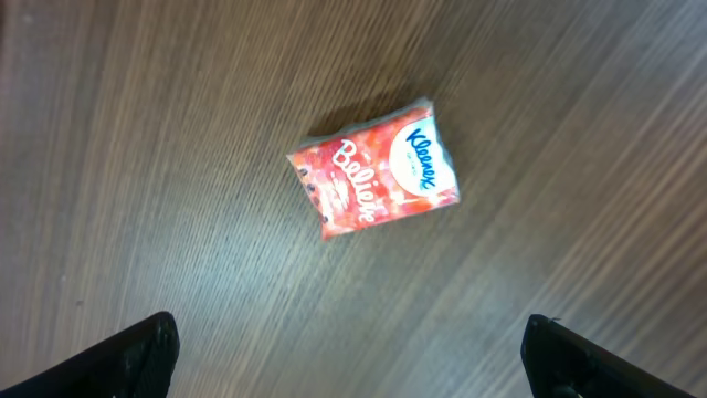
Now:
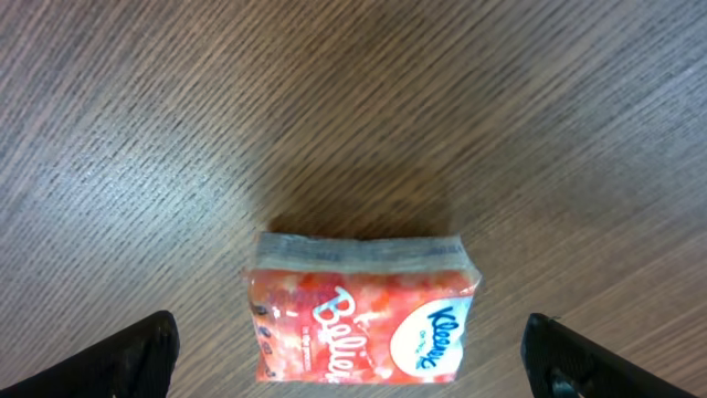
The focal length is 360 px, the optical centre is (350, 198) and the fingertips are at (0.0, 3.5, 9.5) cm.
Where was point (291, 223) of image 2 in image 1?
[317, 135]
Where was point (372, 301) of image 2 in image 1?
[365, 139]
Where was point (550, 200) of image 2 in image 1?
[487, 52]
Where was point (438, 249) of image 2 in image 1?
[407, 107]
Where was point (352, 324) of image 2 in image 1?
[359, 160]
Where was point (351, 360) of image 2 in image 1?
[370, 191]
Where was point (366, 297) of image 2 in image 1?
[361, 139]
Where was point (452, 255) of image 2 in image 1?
[415, 104]
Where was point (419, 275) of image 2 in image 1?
[392, 118]
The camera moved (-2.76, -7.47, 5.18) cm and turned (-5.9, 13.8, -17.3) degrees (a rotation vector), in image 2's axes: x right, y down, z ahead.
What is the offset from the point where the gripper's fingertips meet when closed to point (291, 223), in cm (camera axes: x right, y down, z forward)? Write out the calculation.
Match in image 1: (317, 135)
Lens distortion: small
Corrected for the turn = (317, 135) rotated by (5.9, -13.8, 17.3) degrees = (253, 71)
Shift in y = 71 - 223 = -152 px
Pixels from centre = 71 - 198 = -127 px
Depth = (focal length · move down - pixels from centre · move ahead) / shift = (360 · (-7.47) - (-127) · 5.18) / (-152) = (-2689.2 - (-657.86)) / (-152) = -2031.34 / (-152) = 13.4 cm
Right of the camera = (x - centre x) · depth / focal length = (291 - 350) · 13.4 / 360 = -2.2 cm
Down from the camera = (y - centre y) · depth / focal length = (223 - 198) · 13.4 / 360 = 0.9 cm
From the fingertips = (right, down, depth) - fingertips = (-2.2, 0.9, 13.4) - (0.0, 3.5, 9.5) = (-2.2, -2.6, 3.9) cm
Between the fingers? no
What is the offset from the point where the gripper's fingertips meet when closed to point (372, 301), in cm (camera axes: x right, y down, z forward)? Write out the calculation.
Match in image 1: (365, 139)
Lens distortion: small
Corrected for the turn = (365, 139) rotated by (5.9, -13.8, 17.3) degrees = (301, 94)
Shift in y = 94 - 301 = -207 px
Pixels from centre = 94 - 198 = -104 px
Depth = (focal length · move down - pixels from centre · move ahead) / shift = (360 · (-7.47) - (-104) · 5.18) / (-207) = (-2689.2 - (-538.72)) / (-207) = -2150.48 / (-207) = 10.4 cm
Right of the camera = (x - centre x) · depth / focal length = (372 - 350) · 10.4 / 360 = 0.6 cm
Down from the camera = (y - centre y) · depth / focal length = (301 - 198) · 10.4 / 360 = 3.0 cm
From the fingertips = (right, down, depth) - fingertips = (0.6, 3.0, 10.4) - (0.0, 3.5, 9.5) = (0.6, -0.5, 0.9) cm
Between the fingers? maybe
